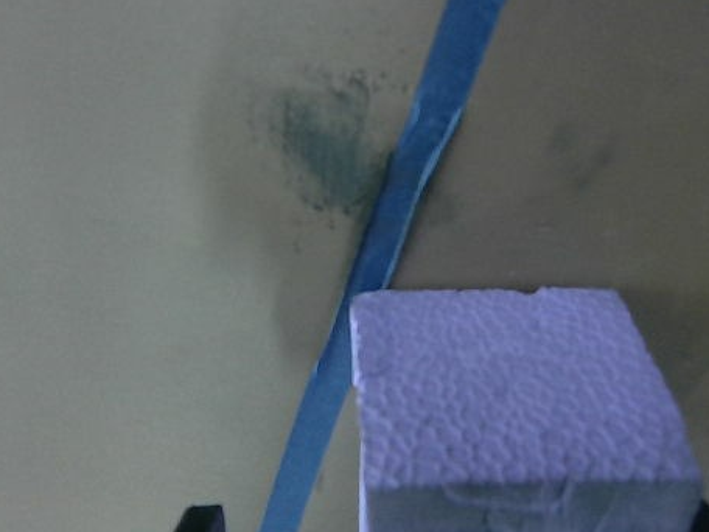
camera to the spot at pixel [453, 56] distance pls
In cm, please. Format: JSON
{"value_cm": 13.5}

So how far away from us is the spot at pixel [395, 444] in this picture (cm)? Format: JSON
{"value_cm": 11.8}

Estimate how far from the lens the spot at pixel [669, 330] is. In cm, please. Format: JSON
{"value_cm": 16.4}

Range to the spot at pixel [117, 274] (cm)? Format: JSON
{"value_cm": 16.2}

Depth of the spot at pixel [610, 213] from the viewer (cm)? Format: JSON
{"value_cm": 15.0}

Tell me the distance from the viewpoint to the spot at pixel [496, 372]. In cm, please. Format: JSON
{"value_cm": 13.0}

depth of the spot at pixel [154, 246]
In cm, please. Format: JSON
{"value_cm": 15.8}

